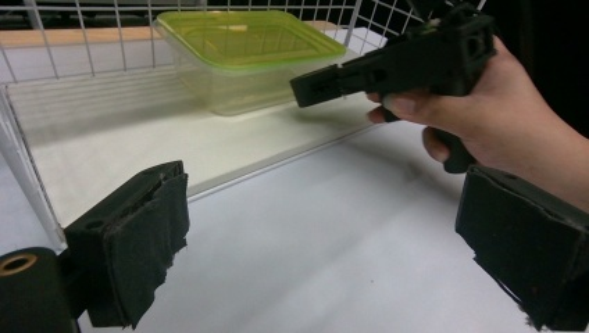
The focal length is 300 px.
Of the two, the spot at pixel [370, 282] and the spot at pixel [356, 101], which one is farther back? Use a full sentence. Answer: From the camera's viewpoint, the farther of the spot at pixel [370, 282] and the spot at pixel [356, 101] is the spot at pixel [356, 101].
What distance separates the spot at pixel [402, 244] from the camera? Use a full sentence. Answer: From the lens, the spot at pixel [402, 244] is about 8.3 inches away.
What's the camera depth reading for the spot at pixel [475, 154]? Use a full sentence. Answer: The spot at pixel [475, 154] has a depth from the camera of 8.4 inches.
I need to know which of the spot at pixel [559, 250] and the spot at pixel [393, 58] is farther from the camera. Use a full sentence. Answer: Between the spot at pixel [559, 250] and the spot at pixel [393, 58], the object deeper in the scene is the spot at pixel [393, 58].
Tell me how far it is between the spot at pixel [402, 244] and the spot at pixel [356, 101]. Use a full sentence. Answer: In the real scene, the spot at pixel [402, 244] and the spot at pixel [356, 101] are separated by 6.7 inches, point to point.
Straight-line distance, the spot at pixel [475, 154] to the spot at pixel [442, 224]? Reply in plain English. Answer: Straight-line distance, the spot at pixel [475, 154] to the spot at pixel [442, 224]: 2.3 inches.
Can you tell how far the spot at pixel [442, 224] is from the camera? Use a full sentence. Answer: As far as I can tell, the spot at pixel [442, 224] is 9.2 inches from the camera.
